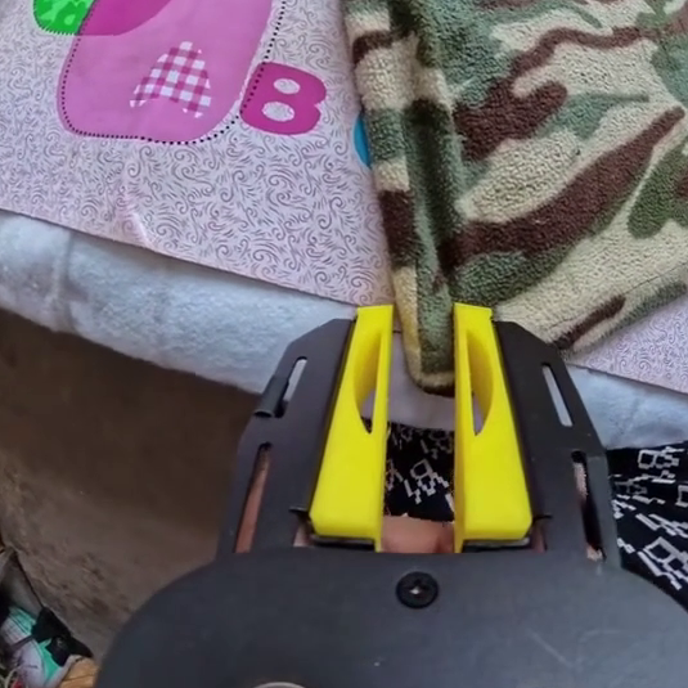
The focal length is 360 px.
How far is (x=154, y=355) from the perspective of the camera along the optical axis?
201 mm

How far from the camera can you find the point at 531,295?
0.574 feet

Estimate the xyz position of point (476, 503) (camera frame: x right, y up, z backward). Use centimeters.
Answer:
(2.5, -3.2, -6.5)

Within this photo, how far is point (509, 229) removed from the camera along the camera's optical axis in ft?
0.543

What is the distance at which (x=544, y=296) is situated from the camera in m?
0.175

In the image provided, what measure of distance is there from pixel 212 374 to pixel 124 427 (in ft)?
3.360

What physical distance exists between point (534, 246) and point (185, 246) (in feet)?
0.593

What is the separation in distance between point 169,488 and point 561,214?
4.004 feet

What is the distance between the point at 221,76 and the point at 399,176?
112mm

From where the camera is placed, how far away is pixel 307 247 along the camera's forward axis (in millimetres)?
181

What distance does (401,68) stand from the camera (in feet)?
0.489

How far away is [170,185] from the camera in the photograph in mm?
167

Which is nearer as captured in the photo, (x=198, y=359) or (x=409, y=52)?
(x=409, y=52)

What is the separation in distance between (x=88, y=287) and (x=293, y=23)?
0.186 m

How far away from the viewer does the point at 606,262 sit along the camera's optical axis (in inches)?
6.91

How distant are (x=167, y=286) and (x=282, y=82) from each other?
123 millimetres

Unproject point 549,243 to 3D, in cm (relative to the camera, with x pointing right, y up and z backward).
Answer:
(10.9, 5.3, -16.8)

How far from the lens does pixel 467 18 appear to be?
146 mm

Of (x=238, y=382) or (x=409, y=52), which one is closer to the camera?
(x=409, y=52)

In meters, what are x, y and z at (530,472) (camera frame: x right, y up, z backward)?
(0.038, -0.028, -0.068)
